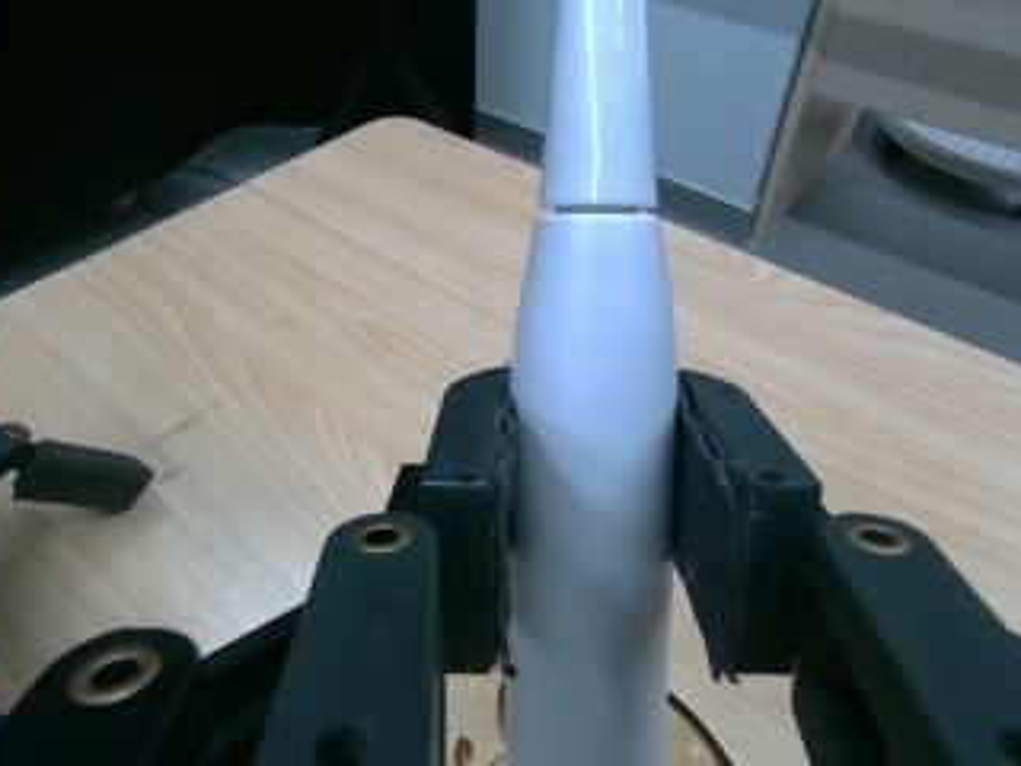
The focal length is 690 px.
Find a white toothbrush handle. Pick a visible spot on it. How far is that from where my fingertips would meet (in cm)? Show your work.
Where the fingertips would meet: at (586, 435), depth ≈ 11.2 cm
White toothbrush handle: at (591, 416), depth ≈ 9.1 cm
Forward = object depth - fingertip depth = 9.1 - 11.2 = -2.1 cm
Right of the fingertips ≈ -0.1 cm
Down from the fingertips ≈ -0.4 cm
Distance = √(forward² + right² + down²) = √((-2.1)² + (-0.1)² + (-0.4)²) = 2.1 cm
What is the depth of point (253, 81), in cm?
144.1
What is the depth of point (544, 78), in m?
1.510
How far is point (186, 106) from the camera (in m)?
1.354
